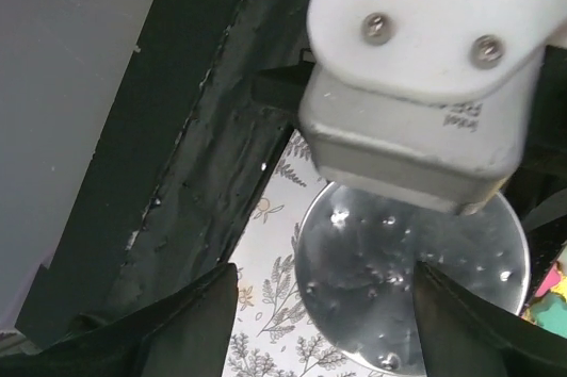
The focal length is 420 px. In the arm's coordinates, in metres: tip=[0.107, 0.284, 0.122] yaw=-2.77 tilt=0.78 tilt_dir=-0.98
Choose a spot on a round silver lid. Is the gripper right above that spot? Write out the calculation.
Round silver lid: at (362, 241)
Spot straight below the gripper: (329, 268)
Gap right in the image ≈ 0.013 m
Gap up in the image ≈ 0.010 m
Image right, in the arm's axes = (cos(yaw), sin(yaw)) = (cos(-2.77), sin(-2.77)) = (-0.932, -0.363)
Image up, in the arm's axes = (-sin(yaw), cos(yaw)) = (0.363, -0.932)
Move = gap right * image right + gap up * image up = 0.013 * (-0.932, -0.363) + 0.010 * (0.363, -0.932) = (-0.008, -0.014) m
New position = tip + move = (0.107, 0.284) + (-0.008, -0.014) = (0.099, 0.270) m
Distance to move = sqrt((-0.008)^2 + (-0.014)^2) = 0.016 m
Lined up (within 0.02 m)? 0.016 < 0.02, so yes
